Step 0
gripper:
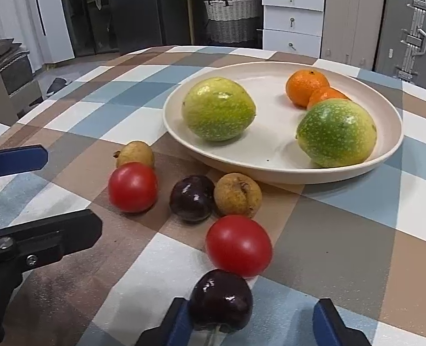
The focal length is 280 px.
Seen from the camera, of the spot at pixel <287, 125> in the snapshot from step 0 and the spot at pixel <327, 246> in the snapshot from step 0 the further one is the spot at pixel <287, 125> in the snapshot from step 0.
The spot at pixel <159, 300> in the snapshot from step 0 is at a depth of 13 centimetres.
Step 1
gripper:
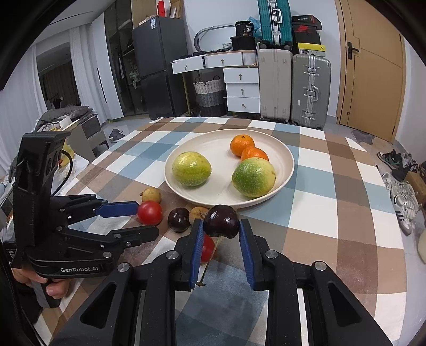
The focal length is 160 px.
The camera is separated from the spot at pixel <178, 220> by 17 centimetres.
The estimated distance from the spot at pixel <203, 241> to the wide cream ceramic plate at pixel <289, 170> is 16 centimetres.
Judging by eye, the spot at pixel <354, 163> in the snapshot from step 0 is 16 centimetres from the camera.
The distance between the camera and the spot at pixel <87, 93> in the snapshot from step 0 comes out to 38 centimetres.
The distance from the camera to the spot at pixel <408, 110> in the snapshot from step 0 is 26 centimetres.
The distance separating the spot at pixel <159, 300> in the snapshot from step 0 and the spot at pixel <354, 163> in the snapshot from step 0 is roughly 14 centimetres.
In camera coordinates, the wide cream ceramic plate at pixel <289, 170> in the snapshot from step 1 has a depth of 21 centimetres.
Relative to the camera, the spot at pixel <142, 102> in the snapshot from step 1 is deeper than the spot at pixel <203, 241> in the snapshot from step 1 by 195 centimetres.
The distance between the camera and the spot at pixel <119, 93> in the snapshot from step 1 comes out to 210 centimetres.
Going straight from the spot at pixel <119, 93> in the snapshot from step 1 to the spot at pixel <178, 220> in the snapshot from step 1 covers 303 centimetres.
